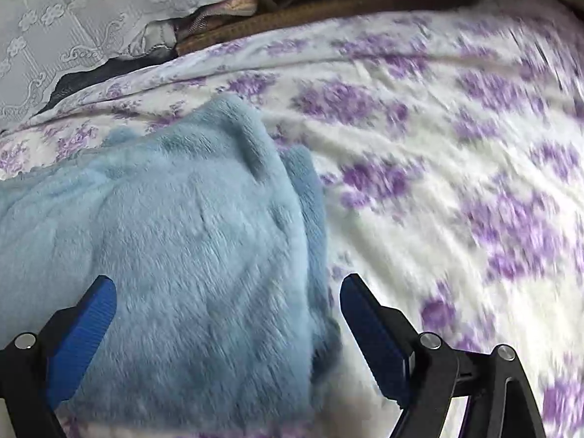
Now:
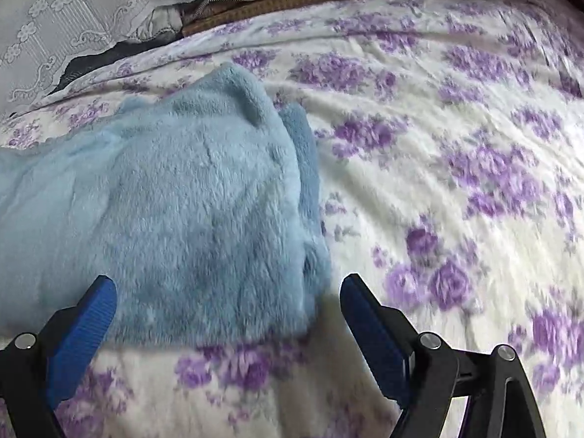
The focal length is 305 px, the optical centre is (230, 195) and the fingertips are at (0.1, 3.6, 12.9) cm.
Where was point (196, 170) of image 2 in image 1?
[188, 236]
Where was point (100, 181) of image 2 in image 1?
[83, 235]
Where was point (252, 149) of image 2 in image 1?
[252, 211]
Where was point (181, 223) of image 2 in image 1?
[172, 307]
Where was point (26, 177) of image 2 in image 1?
[8, 215]
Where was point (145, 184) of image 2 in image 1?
[131, 249]
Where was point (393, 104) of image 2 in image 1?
[406, 143]
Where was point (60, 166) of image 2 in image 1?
[42, 209]
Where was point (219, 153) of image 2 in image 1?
[214, 215]
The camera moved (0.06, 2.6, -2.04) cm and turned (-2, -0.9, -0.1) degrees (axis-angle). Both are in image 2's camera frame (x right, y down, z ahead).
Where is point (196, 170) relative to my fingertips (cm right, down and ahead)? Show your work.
Same point in image 1: (188, 236)
Lens distortion: small
With the camera's turn undone = (188, 236) rotated by (2, 0.9, 0.1) degrees = (193, 225)
Parallax in y = 225 - 170 = 55 px
Pixels from centre = 225 - 195 = 30 px
Depth = (focal length · move down - pixels from centre · move ahead) / parallax = (305 · 2.6 - 30 · (-2.04)) / 55 = (793 - (-61.2)) / 55 = 854.2 / 55 = 15.5 cm
Right of the camera = (x - centre x) · depth / focal length = (196 - 230) · 15.5 / 305 = -1.7 cm
Down from the camera = (y - centre y) · depth / focal length = (170 - 195) · 15.5 / 305 = -1.3 cm
Offset = (right, down, depth) - fingertips = (-1.7, -1.3, 15.5) - (0.1, 3.6, 12.9) = (-1.8, -4.9, 2.6) cm
If I closed now, would that point be between the fingertips? no
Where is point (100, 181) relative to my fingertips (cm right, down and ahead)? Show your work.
Same point in image 1: (83, 235)
Lens distortion: too large to triangulate
Depth ≈ 18.9 cm
Right of the camera ≈ -8.6 cm
Down from the camera ≈ -0.9 cm
Offset = (right, down, depth) - fingertips = (-8.6, -0.9, 18.9) - (0.1, 3.6, 12.9) = (-8.7, -4.5, 6.0) cm
If I closed now, would that point be between the fingertips? no
